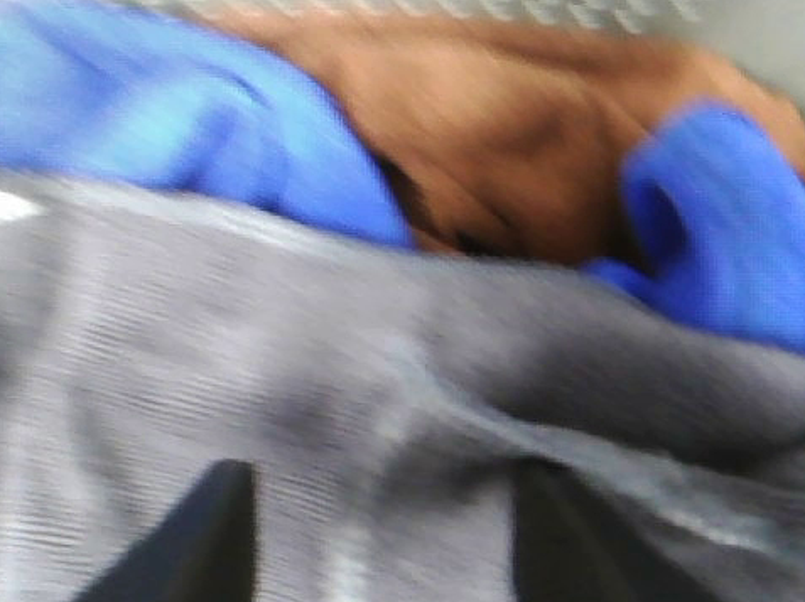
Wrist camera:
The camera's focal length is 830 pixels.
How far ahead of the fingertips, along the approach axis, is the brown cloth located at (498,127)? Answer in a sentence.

Only counting the approach direction, the brown cloth located at (498,127) is forward of the fingertip plane by 9.2 centimeters.

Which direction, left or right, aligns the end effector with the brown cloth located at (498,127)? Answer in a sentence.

Relative to the end effector, the brown cloth located at (498,127) falls on the right.

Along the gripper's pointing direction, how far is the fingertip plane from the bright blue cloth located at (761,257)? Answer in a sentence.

To be level with the bright blue cloth located at (761,257), the gripper must still advance 4.5 centimeters.

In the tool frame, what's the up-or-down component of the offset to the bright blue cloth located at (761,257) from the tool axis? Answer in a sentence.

The TCP, moving up or down in the tool frame to center on the bright blue cloth located at (761,257), needs to go 2.5 centimeters up.

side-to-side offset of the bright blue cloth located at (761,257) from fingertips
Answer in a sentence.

The horizontal offset in the image from the tool tip to the bright blue cloth located at (761,257) is 7.1 centimeters to the right.

